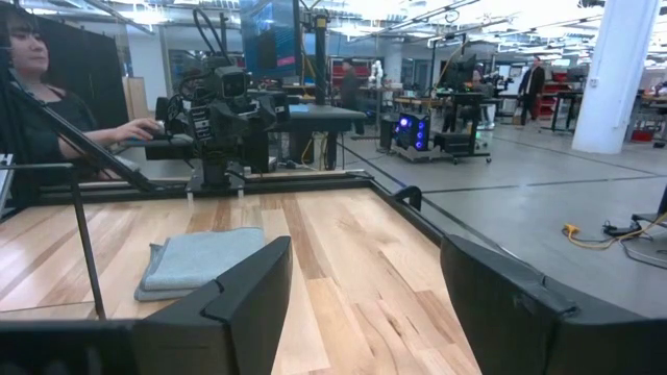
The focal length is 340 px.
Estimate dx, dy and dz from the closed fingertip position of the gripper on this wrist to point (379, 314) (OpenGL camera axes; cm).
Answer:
(4.2, -12.4, -27.8)

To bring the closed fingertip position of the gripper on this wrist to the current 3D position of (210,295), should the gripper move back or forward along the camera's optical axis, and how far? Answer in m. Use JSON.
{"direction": "back", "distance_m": 0.042}

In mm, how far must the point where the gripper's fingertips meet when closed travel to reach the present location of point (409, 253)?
437

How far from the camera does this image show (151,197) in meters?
0.73

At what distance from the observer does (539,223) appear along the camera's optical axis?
2.87 meters

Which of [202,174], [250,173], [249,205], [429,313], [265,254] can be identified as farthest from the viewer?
[250,173]

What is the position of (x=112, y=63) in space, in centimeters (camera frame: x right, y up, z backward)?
(-285.5, 162.6, -430.8)

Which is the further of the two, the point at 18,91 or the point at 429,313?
the point at 18,91

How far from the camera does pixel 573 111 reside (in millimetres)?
5664

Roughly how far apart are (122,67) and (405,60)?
13.673 ft

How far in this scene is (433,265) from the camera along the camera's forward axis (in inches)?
19.51

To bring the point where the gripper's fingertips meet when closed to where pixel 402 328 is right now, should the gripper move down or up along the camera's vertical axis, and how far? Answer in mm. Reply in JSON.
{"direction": "down", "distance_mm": 132}

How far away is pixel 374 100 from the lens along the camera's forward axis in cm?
545.7

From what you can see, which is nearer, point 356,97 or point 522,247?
point 522,247

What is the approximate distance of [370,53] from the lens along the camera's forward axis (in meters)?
5.39

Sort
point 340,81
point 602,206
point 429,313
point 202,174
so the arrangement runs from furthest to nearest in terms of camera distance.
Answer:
1. point 340,81
2. point 602,206
3. point 202,174
4. point 429,313

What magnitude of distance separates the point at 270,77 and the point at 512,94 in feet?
18.33

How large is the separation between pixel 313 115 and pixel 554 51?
235.96 inches

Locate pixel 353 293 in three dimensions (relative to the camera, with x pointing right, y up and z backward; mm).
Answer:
(24, -130, -424)

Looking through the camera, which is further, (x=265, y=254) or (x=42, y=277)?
(x=42, y=277)

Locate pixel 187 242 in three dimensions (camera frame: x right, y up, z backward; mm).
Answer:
(-221, -79, -508)

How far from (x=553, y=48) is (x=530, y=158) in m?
2.00

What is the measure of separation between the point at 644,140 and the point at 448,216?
465.8 cm

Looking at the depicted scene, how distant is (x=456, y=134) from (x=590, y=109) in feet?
6.36

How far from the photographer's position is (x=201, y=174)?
2.645 ft

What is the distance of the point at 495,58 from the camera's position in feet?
17.77

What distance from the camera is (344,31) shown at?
205.15 inches
